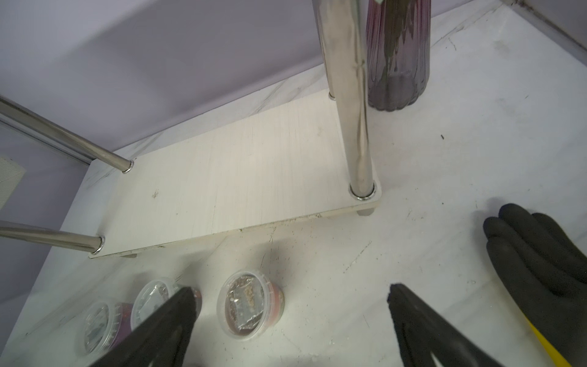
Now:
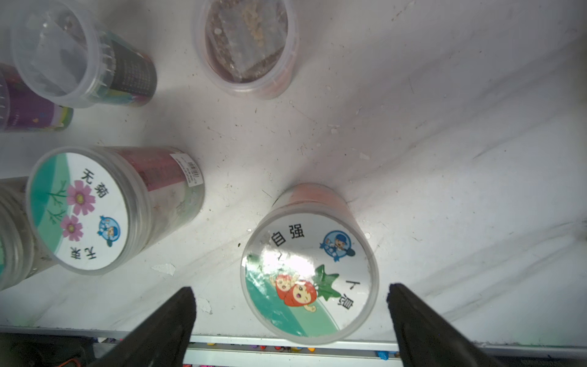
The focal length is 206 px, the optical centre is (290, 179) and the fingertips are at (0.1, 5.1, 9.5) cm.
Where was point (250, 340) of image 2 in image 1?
out of view
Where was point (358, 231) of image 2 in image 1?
out of view
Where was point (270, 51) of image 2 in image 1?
[257, 313]
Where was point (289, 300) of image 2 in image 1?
out of view
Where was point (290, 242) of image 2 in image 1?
out of view
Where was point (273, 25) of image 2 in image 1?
[259, 298]
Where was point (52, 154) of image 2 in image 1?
out of view
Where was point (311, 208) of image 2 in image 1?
out of view
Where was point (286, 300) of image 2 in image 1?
out of view
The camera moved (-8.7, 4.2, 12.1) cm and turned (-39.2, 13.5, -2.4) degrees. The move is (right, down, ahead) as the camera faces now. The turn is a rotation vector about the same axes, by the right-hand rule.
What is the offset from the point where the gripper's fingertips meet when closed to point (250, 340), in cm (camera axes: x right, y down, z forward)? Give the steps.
In image 1: out of view, so can't triangulate
Depth ≈ 23.9 cm
Right of the camera ≈ -4.6 cm
Down from the camera ≈ 17.5 cm
From the fingertips = (right, down, depth) - fingertips = (-4.6, 17.5, 23.9) - (0.1, 5.1, 9.5) = (-4.7, 12.4, 14.4) cm
Would the fingertips close on that exact spot? no
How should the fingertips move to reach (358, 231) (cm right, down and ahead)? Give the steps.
In image 1: out of view, so can't triangulate
Depth ≈ 12.1 cm
Right of the camera ≈ 4.0 cm
Down from the camera ≈ 2.9 cm
From the fingertips = (right, down, depth) - fingertips = (4.0, 2.9, 12.1) - (0.1, 5.1, 9.5) = (3.9, -2.2, 2.6) cm
Would the fingertips close on that exact spot? no
